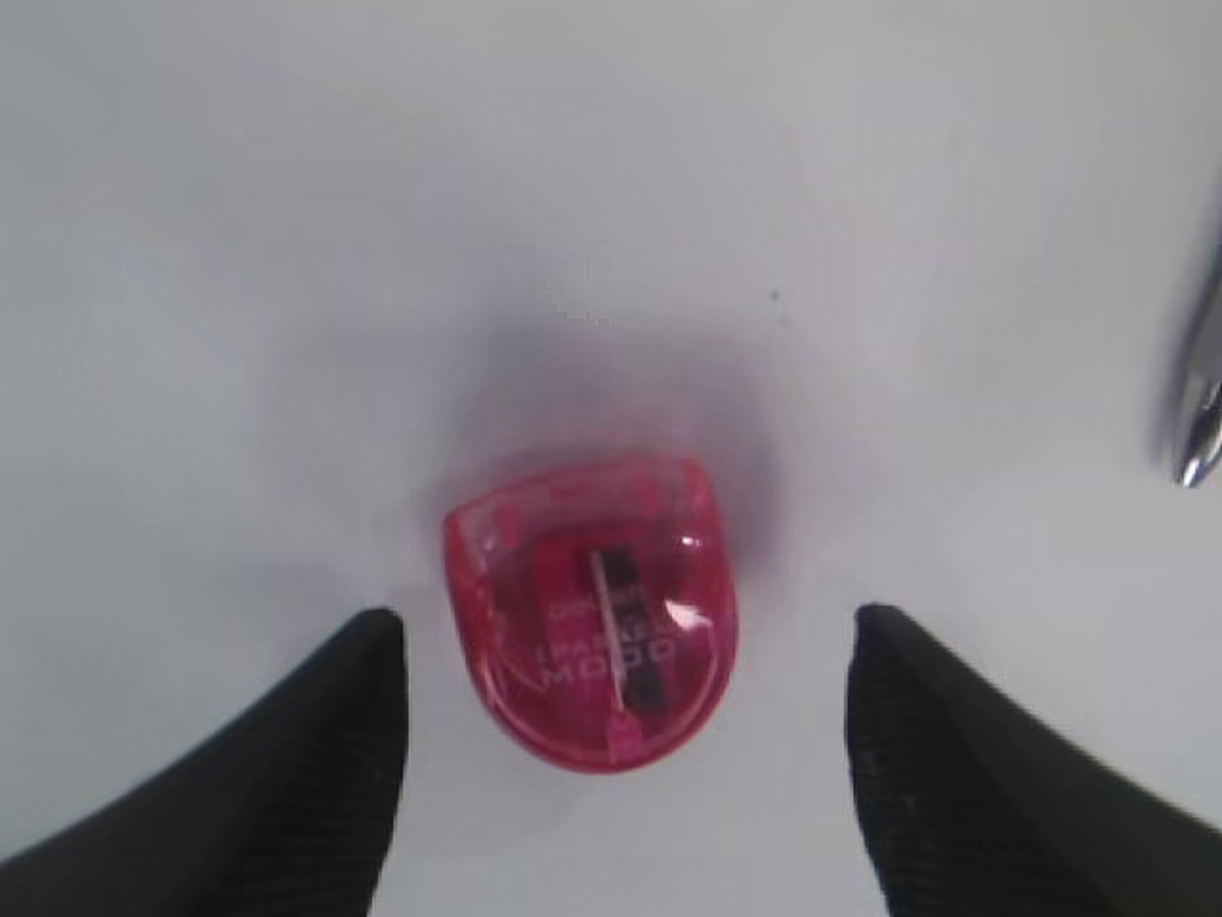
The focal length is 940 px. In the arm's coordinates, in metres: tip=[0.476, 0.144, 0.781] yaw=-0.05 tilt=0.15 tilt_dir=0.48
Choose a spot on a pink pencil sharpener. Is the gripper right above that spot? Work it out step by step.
Pink pencil sharpener: pixel (587, 631)
Where the gripper would land: (630, 671)
Offset right in the picture ≈ -0.006 m
Offset up in the picture ≈ 0.007 m
Picture right, in the arm's axes = (cos(yaw), sin(yaw)) = (cos(-0.05), sin(-0.05)) = (0.999, -0.050)
Picture up, in the arm's axes = (-sin(yaw), cos(yaw)) = (0.050, 0.999)
Move = offset right · picture right + offset up · picture up = -0.006 · (0.999, -0.050) + 0.007 · (0.050, 0.999) = (-0.006, 0.007) m
Goal = tip + move = (0.476, 0.144) + (-0.006, 0.007) = (0.470, 0.151) m
Distance to move = √((-0.006)² + 0.007²) = 0.009 m
Lined up (within 0.02 m)? 0.009 < 0.02, so yes
